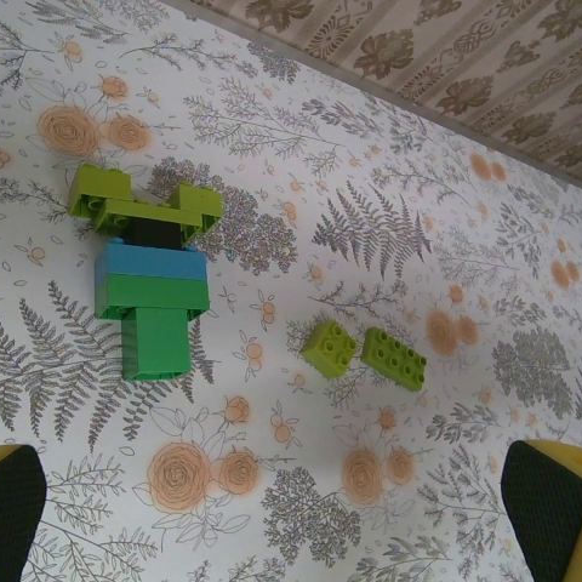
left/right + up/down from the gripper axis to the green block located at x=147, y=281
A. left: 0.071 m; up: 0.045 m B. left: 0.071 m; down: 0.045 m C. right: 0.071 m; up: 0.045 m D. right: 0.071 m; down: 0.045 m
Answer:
B. left: 0.071 m; down: 0.045 m
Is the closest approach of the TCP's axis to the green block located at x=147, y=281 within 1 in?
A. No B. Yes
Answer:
A. No
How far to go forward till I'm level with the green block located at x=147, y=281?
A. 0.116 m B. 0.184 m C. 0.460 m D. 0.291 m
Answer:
B. 0.184 m
